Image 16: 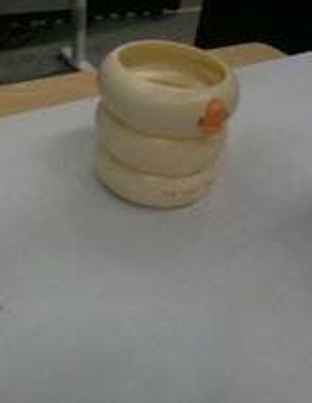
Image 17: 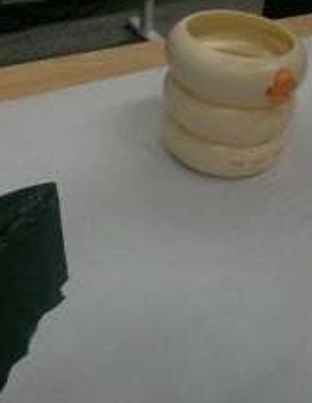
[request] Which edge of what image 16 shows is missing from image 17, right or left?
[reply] right
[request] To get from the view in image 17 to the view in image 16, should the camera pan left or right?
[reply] right
